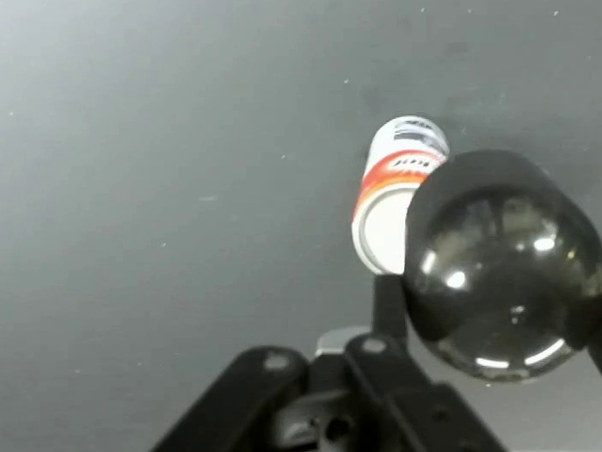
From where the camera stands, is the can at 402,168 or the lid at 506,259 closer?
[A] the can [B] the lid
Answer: B
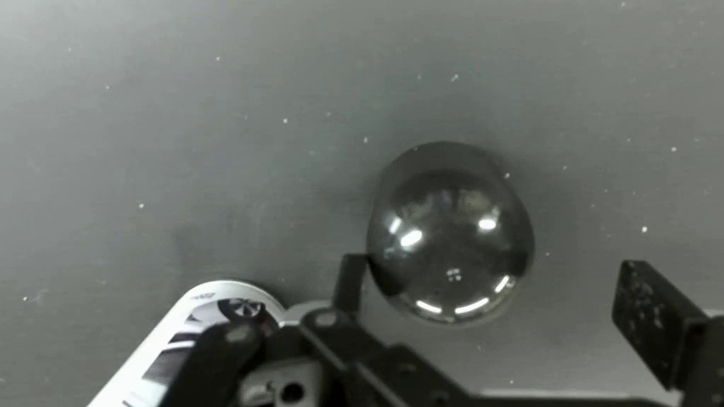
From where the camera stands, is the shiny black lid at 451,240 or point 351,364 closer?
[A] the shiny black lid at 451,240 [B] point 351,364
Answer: B
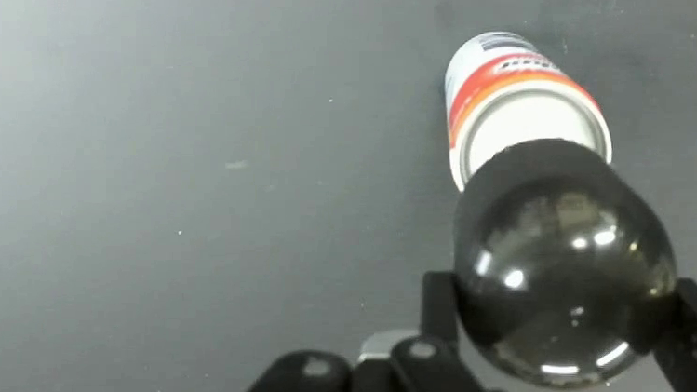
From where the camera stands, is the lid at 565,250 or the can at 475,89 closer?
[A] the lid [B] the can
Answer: A
